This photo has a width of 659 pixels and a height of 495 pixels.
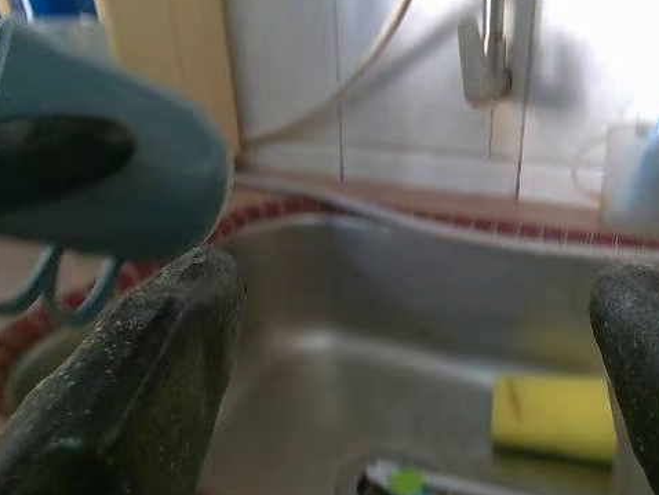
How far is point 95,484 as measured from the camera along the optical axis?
57 mm

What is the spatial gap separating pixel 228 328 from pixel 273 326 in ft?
1.52

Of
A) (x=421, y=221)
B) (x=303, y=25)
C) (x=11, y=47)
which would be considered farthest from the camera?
(x=303, y=25)

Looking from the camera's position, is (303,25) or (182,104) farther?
(303,25)

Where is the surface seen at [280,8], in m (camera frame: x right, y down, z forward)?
(-0.049, -0.241, 0.564)

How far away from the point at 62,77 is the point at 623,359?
19.9 cm

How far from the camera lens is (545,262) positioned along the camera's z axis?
0.43 metres

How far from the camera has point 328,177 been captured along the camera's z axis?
1.970 ft

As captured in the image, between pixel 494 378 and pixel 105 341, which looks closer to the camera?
pixel 105 341

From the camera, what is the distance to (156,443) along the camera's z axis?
2.57 inches

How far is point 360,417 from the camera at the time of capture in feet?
1.62

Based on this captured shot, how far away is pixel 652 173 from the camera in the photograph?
1.309 ft

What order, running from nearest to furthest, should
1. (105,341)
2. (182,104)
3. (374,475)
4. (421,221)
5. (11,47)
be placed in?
1. (105,341)
2. (11,47)
3. (182,104)
4. (374,475)
5. (421,221)

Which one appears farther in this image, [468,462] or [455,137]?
[455,137]

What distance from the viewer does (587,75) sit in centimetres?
45.3

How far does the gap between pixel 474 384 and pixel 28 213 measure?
1.335 ft

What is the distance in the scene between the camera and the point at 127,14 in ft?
1.50

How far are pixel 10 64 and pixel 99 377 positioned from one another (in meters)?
0.17

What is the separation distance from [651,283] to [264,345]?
0.49m

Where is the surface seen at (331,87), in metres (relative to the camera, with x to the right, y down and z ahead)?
(0.003, -0.164, 0.569)

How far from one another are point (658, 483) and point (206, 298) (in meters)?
0.07

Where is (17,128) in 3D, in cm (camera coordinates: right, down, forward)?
(-9.7, -3.7, 18.1)

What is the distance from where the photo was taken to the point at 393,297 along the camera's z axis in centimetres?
52.2
